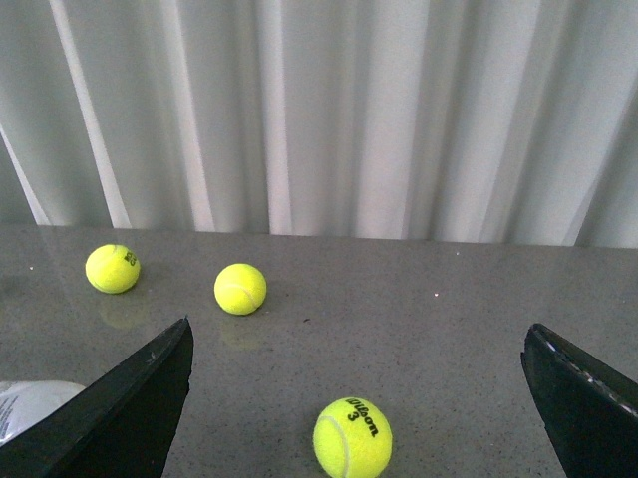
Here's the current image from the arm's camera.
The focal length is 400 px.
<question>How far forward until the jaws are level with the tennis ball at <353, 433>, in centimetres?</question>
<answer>12.3 cm more.</answer>
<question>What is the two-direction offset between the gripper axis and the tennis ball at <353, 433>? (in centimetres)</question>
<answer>You'd move 1.9 cm right and 22.1 cm down.</answer>
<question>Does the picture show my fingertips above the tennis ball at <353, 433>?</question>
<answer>Yes.</answer>
